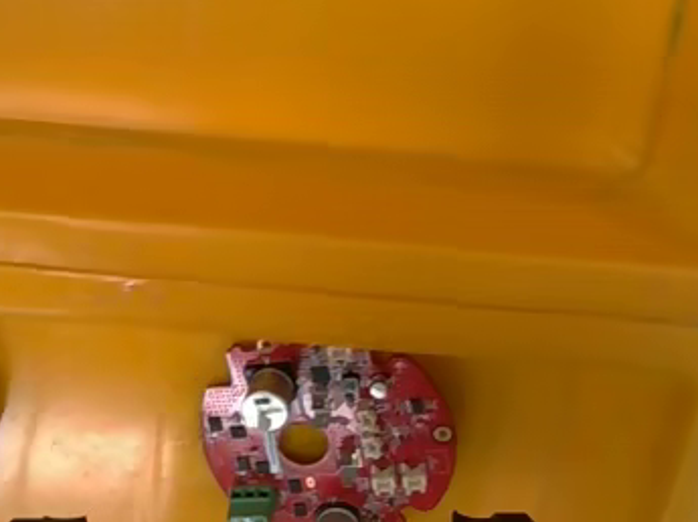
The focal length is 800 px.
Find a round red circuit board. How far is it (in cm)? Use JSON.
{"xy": [385, 440], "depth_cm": 27.8}
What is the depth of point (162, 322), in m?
0.208
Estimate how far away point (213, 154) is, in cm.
25.2
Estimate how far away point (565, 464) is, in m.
0.291
